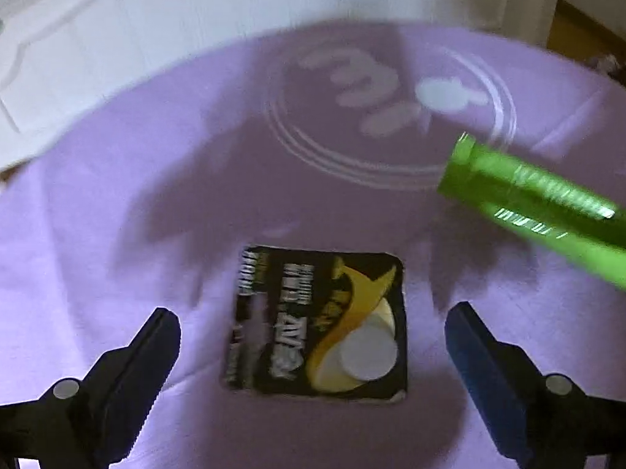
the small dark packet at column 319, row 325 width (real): 6.1 cm
